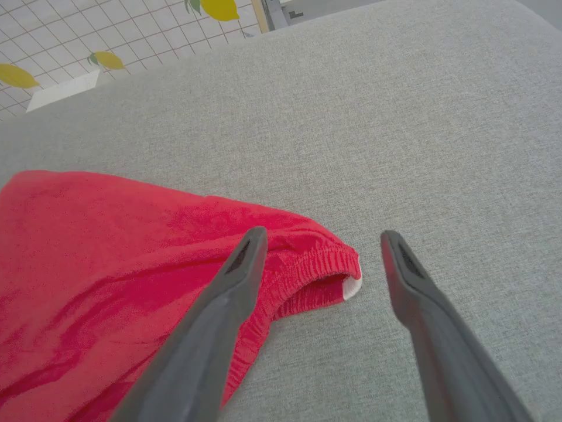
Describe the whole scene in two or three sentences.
A piece of bright red fabric with a ribbed edge lies on a plain grey surface, with a bit of white showing at its end. Two dark, blurry gripper fingers reach in from the bottom of the view. Along the top left is a white grid-patterned material decorated with yellow lemons.
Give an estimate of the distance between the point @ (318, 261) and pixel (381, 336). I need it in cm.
5.8
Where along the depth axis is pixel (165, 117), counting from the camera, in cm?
29.6
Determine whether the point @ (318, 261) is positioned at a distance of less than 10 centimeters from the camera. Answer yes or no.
No.
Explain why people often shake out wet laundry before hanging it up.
Shaking it out loosens creases and helps it dry with fewer wrinkles.
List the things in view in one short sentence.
There is a red piece of fabric, two dark gripper fingers, a grey surface and a white grid-patterned material with lemons.
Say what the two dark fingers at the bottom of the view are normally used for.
Gripping and picking up objects
